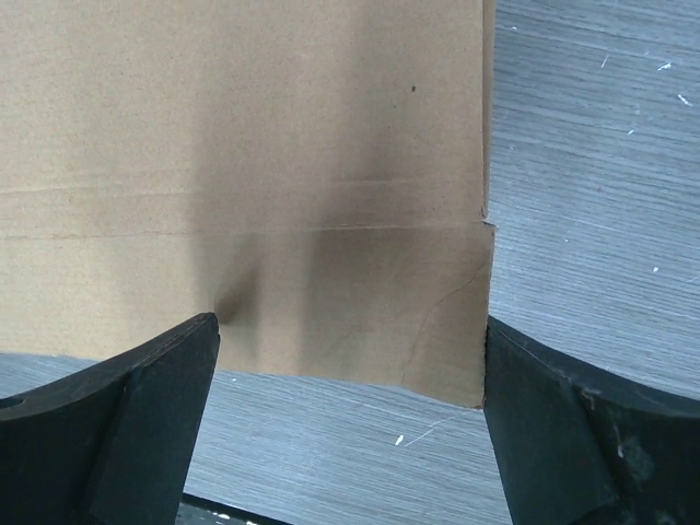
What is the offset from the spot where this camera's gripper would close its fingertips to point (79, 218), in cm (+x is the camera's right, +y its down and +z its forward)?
(-9.1, -3.5, 0.1)

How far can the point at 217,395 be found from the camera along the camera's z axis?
0.28m

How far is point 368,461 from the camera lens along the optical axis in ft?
0.91

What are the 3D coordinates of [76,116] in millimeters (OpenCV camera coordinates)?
(-90, -51, 142)

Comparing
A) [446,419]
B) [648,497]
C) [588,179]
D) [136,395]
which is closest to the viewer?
[648,497]

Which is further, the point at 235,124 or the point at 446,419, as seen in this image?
the point at 446,419

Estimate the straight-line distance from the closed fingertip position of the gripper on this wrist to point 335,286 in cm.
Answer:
1.7

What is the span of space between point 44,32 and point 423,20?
12.4 cm

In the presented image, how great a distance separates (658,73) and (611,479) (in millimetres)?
198

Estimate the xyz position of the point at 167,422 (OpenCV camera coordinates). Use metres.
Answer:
(-0.045, 0.040, 0.109)

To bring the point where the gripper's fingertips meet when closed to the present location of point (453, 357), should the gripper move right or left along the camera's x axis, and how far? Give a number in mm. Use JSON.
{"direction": "right", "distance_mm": 36}

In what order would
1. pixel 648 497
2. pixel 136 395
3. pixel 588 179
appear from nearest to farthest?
pixel 648 497
pixel 136 395
pixel 588 179

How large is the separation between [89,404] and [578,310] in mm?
230

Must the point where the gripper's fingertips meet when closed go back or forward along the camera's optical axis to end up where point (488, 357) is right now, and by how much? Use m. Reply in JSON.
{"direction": "back", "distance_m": 0.021}

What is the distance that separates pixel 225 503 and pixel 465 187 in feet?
0.95

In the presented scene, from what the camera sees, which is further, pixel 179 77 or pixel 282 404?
pixel 282 404

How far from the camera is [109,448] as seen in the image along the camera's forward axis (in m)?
0.08

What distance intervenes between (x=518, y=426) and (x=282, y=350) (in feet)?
0.26

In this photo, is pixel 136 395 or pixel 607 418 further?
pixel 136 395

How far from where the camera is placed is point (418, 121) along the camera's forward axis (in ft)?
0.43

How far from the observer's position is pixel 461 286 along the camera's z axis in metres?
0.13

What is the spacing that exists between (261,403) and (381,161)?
0.20m

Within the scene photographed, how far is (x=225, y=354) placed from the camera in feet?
0.51

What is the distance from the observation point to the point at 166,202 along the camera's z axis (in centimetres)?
14.3

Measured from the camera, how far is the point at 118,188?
0.476ft

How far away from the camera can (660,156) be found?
201 millimetres

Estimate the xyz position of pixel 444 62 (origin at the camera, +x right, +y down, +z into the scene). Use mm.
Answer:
(30, -60, 125)
